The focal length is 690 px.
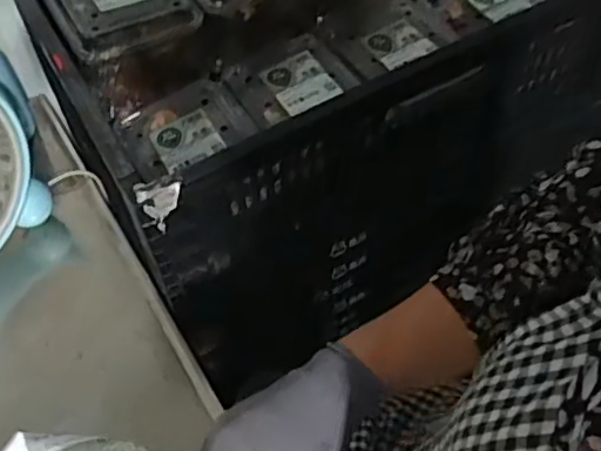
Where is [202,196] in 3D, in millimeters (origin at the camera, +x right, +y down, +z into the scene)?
(-83, -23, 572)

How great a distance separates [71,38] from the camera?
662 millimetres

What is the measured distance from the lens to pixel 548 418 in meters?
0.252

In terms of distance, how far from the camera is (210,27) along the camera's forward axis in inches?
28.08

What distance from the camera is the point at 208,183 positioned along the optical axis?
1.833ft

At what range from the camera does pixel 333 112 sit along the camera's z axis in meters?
0.587

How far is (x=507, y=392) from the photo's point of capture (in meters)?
0.279

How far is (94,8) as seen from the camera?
0.667 m

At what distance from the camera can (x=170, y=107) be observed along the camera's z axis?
27.65 inches

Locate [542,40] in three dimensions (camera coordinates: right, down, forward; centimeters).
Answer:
(22.6, -17.3, 66.9)

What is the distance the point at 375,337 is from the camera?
0.437 m
